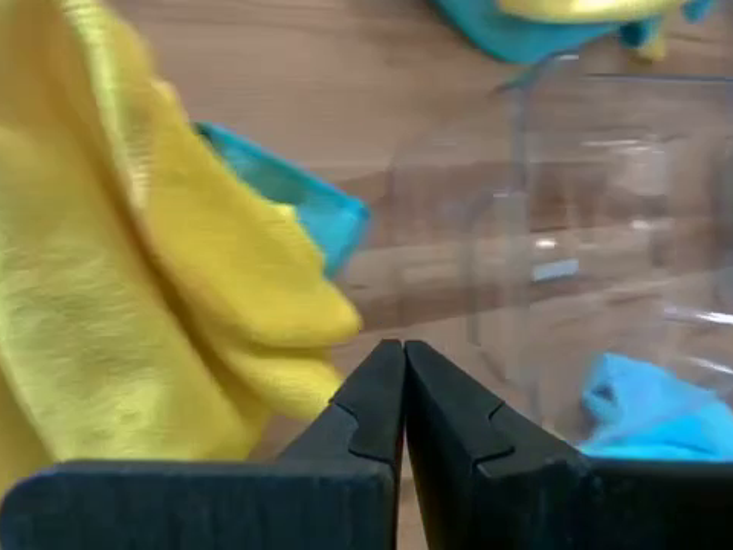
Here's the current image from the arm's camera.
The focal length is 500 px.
[request] What distance is there between the spot at (x=458, y=152) and the yellow towel at pixel (x=100, y=291)?
A: 19.3 in
B: 12.7 in
C: 8.3 in
D: 5.4 in
[reply] C
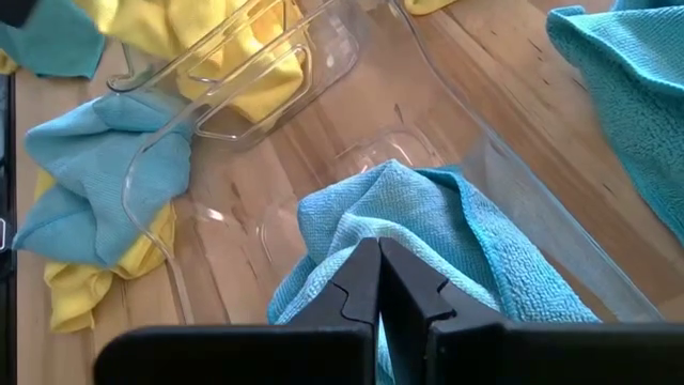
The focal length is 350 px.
[request] What distance is there between the spot at (x=391, y=165) and the spot at (x=553, y=81)?
A: 5.1 in
B: 2.6 in
[reply] A
